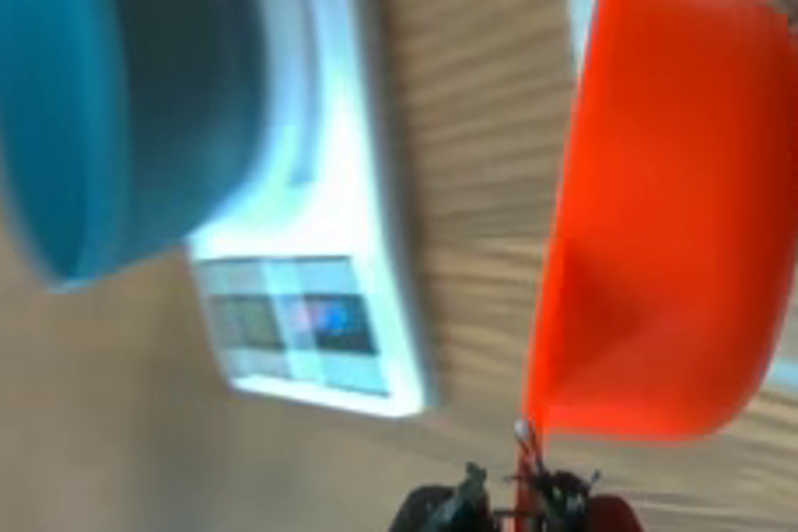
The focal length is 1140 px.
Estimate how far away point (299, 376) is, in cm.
46.5
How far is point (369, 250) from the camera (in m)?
0.403
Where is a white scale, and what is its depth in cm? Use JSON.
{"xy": [295, 250], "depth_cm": 44.3}
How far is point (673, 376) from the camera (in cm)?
12.9
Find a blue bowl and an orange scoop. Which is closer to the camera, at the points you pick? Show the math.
Blue bowl: at (117, 19), depth ~ 35.2 cm
Orange scoop: at (684, 190), depth ~ 12.6 cm
Comparison: 12.6 < 35.2
Closer to the camera: orange scoop
